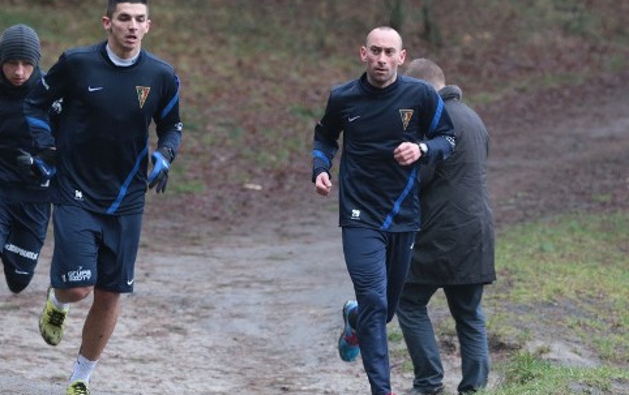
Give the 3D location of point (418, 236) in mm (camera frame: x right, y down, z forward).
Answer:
(651, 246, 17916)

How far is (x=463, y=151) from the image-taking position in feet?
58.2

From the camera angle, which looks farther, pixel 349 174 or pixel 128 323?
pixel 128 323

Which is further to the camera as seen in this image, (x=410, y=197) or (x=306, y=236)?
(x=306, y=236)

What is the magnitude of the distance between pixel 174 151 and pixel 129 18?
3.08 feet

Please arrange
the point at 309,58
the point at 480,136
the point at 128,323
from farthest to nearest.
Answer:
the point at 309,58
the point at 128,323
the point at 480,136

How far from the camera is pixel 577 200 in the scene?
3517 centimetres

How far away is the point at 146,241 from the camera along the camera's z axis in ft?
104

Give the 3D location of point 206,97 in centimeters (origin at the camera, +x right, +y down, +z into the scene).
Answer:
(-173, -162, 4592)

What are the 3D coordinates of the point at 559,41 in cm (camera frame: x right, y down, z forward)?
(514, -329, 6001)

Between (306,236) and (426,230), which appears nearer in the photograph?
(426,230)

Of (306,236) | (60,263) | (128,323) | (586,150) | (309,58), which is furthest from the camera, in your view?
(309,58)

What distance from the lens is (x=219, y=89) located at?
46987mm

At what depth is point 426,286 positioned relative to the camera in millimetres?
17900

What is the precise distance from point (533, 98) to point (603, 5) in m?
16.4

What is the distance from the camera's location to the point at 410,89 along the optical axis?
633 inches

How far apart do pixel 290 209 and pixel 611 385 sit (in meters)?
18.8

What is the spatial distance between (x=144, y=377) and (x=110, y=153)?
5.15m

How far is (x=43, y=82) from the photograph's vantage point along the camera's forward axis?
1533cm

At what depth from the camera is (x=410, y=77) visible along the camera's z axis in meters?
16.9

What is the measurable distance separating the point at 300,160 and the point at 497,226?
9113 millimetres

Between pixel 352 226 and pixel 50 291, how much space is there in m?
1.78

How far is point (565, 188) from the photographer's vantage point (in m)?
37.0
